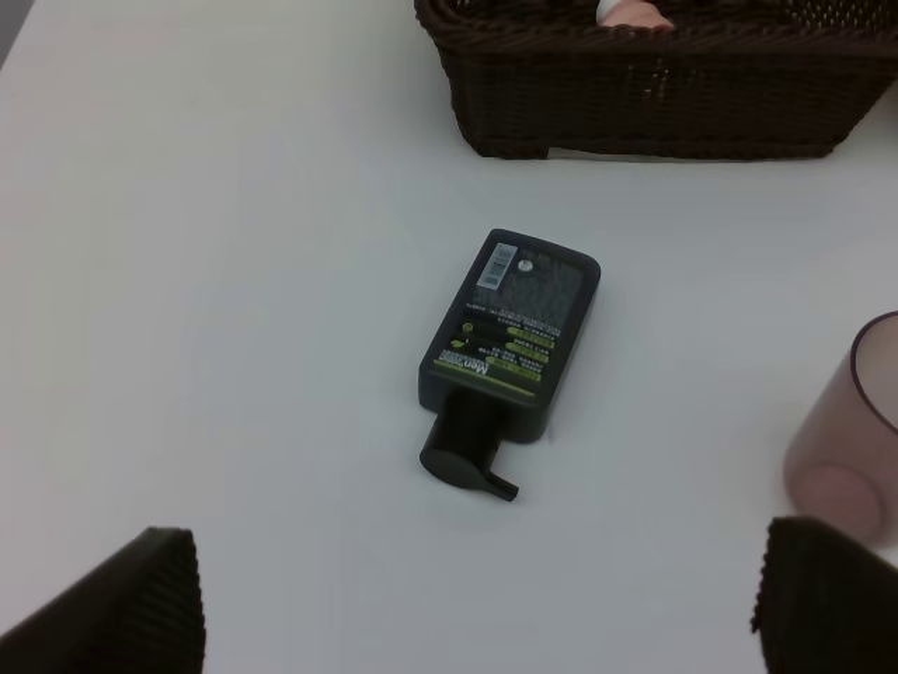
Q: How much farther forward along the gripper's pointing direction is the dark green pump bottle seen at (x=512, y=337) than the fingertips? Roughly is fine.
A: Around 27 cm.
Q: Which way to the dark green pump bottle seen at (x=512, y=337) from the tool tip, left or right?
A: Right.
